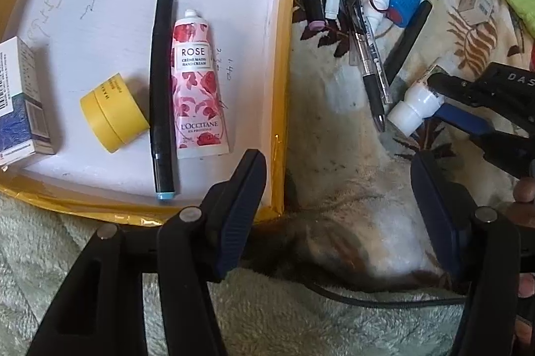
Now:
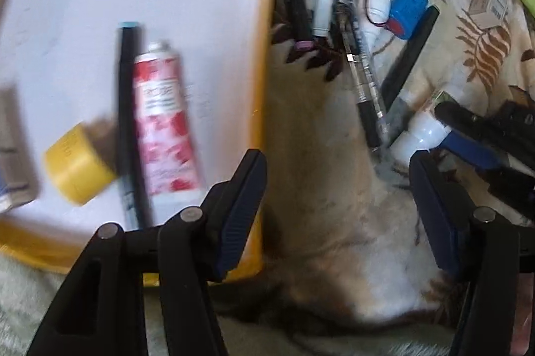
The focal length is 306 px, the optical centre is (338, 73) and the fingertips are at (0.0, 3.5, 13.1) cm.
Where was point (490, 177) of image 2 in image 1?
[483, 142]
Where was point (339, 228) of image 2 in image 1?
[349, 186]
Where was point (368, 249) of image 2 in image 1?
[377, 203]
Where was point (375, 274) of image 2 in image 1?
[385, 224]
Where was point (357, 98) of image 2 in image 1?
[363, 72]
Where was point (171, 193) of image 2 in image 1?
[199, 147]
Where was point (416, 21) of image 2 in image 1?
[412, 12]
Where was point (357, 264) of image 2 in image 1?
[368, 215]
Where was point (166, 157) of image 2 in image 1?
[196, 112]
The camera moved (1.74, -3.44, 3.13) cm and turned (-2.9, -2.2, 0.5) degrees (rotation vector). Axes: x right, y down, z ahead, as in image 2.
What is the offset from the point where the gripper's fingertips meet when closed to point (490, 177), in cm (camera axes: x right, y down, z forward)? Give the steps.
In image 1: (483, 142)
Lens distortion: too large to triangulate
Depth by eye ~ 22.4 cm
Right of the camera ~ 12.7 cm
Down from the camera ~ 8.7 cm
From the fingertips = (right, down, depth) - fingertips = (12.7, 8.7, 22.4) - (0.0, 3.5, 13.1) = (12.7, 5.2, 9.3) cm
Would the fingertips close on that exact spot? no
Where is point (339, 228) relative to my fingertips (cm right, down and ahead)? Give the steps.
In image 1: (349, 186)
Lens distortion: too large to triangulate
Depth by eye ~ 20.1 cm
Right of the camera ~ 0.0 cm
Down from the camera ~ 11.2 cm
From the fingertips = (right, down, depth) - fingertips = (0.0, 11.2, 20.1) - (0.0, 3.5, 13.1) = (0.0, 7.7, 7.0) cm
Would the fingertips close on that exact spot? no
